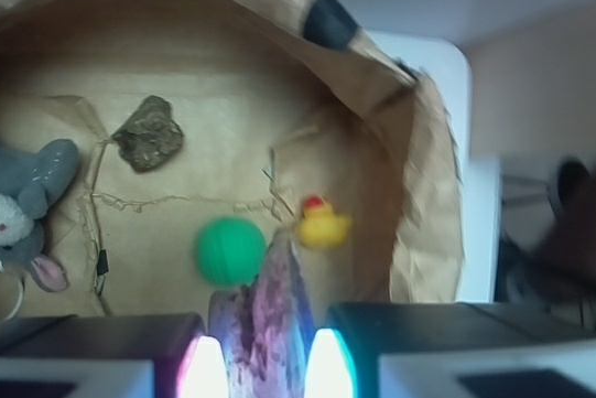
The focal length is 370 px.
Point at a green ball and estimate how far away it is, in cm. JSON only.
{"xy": [230, 247], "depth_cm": 19.0}
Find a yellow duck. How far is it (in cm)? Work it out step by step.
Location: (324, 229)
Edges: (303, 219), (348, 232)
Size in the image = √((348 - 303)² + (232 - 219)²) = 47 px
True size ≈ 2.7 cm
Distance = focal length × true size / size in the image = 370 × 2.7 / 47 = 21.3 cm
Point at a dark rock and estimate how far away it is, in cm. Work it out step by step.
Location: (150, 137)
Edges: (126, 160), (171, 114)
Size in the image = √((171 - 126)² + (160 - 114)²) = 64 px
True size ≈ 3.4 cm
Distance = focal length × true size / size in the image = 370 × 3.4 / 64 = 19.7 cm
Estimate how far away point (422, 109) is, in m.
0.119
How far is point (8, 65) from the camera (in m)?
0.184
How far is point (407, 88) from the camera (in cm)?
12.2
